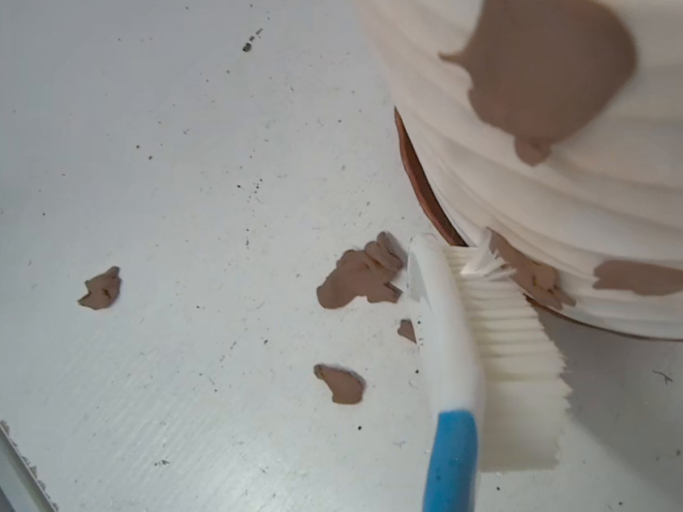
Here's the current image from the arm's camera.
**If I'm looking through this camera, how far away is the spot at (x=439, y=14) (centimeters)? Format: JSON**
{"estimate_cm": 7.9}

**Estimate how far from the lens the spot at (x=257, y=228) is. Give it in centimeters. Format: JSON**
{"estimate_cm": 26.3}

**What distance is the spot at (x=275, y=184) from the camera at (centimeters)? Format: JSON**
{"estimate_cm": 26.8}

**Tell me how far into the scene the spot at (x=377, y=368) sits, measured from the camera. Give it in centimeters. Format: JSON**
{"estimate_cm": 22.3}

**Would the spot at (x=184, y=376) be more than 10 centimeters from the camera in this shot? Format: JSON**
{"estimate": true}

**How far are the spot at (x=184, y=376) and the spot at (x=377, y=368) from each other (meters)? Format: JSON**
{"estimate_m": 0.088}

